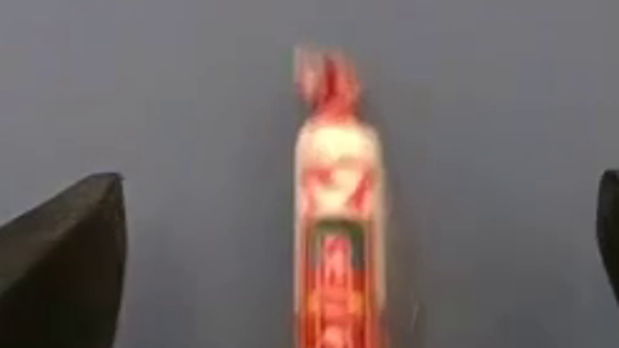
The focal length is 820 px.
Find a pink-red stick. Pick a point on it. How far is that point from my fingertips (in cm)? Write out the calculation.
Where the fingertips would meet: at (357, 220), depth ≈ 11.0 cm
Pink-red stick: at (337, 296), depth ≈ 11.4 cm
Ahead = object depth − fingertip depth = 11.4 − 11.0 = 0.4 cm
Right of the fingertips ≈ -0.2 cm
Down from the fingertips ≈ 1.2 cm
Straight-line distance = √(ahead² + right² + down²) = √(0.4² + (-0.2)² + 1.2²) = 1.3 cm
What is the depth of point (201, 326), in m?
0.118
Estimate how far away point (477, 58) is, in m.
0.136
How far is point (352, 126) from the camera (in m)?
0.124
